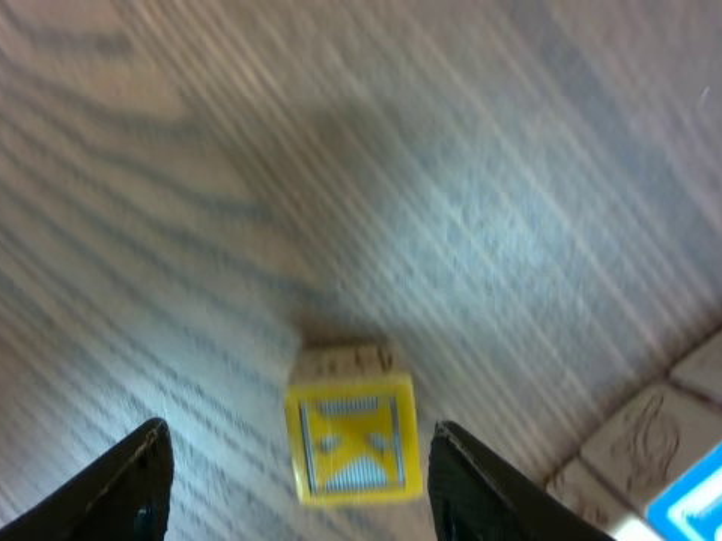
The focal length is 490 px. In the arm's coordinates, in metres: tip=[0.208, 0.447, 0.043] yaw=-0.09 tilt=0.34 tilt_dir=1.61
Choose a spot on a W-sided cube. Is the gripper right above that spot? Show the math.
W-sided cube: pixel (351, 404)
Where the gripper would land: (301, 407)
Gap right in the picture: about 0.012 m
Gap up in the picture: about 0.001 m
Picture right, in the arm's axes = (cos(yaw), sin(yaw)) = (cos(-0.09), sin(-0.09)) = (0.996, -0.090)
Picture up, in the arm's axes = (-sin(yaw), cos(yaw)) = (0.090, 0.996)
Move = gap right * picture right + gap up * picture up = 0.012 * (0.996, -0.090) + 0.001 * (0.090, 0.996) = (0.012, 0.000) m
Goal = tip + move = (0.208, 0.447) + (0.012, 0.000) = (0.220, 0.447) m
Length of the move = sqrt(0.012^2 + 0.000^2) = 0.012 m
Lined up (within 0.02 m)? 0.012 < 0.02, so yes
